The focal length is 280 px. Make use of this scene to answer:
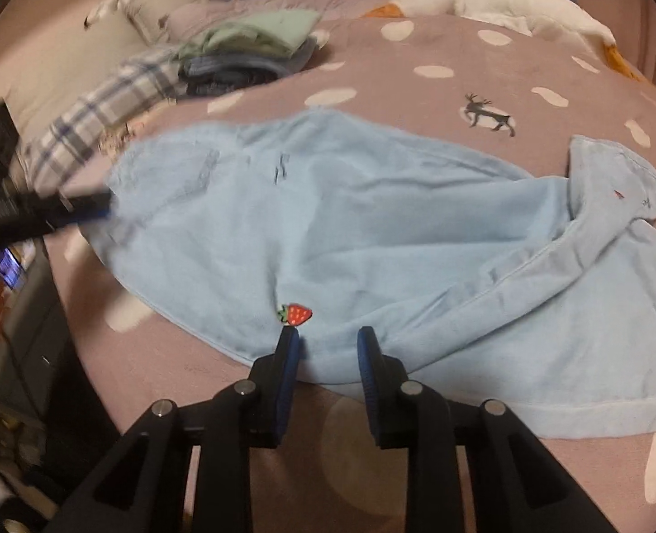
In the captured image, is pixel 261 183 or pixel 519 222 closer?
pixel 519 222

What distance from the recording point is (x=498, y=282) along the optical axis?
0.12m

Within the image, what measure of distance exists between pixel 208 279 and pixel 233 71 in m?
0.43

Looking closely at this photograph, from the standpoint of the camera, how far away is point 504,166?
16.8 centimetres

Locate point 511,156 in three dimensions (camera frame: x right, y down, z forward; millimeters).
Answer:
(163, -98, 193)

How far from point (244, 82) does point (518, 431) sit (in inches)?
21.51

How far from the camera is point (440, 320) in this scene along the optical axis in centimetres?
11.6

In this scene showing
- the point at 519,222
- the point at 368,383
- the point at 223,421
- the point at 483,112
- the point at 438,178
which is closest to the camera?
the point at 223,421

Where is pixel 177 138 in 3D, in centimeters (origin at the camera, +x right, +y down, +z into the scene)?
(-16.0, -13.6, 24.1)

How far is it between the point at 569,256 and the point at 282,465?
0.18m

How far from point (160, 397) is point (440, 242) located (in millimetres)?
178

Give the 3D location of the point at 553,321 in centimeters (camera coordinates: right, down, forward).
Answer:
(11.6, 2.8, 10.6)

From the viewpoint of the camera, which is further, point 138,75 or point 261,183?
point 138,75

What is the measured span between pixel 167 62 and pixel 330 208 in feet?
2.53

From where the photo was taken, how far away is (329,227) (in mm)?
159

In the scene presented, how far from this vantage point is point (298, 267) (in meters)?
0.15

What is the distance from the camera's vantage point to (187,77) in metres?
0.40

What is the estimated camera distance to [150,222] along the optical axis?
7.58 inches

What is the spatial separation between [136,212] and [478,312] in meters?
0.27

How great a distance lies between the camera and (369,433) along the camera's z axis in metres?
0.10

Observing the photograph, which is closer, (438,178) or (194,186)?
(438,178)

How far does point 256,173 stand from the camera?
201mm

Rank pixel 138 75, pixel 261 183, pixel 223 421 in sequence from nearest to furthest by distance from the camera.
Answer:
pixel 223 421
pixel 261 183
pixel 138 75
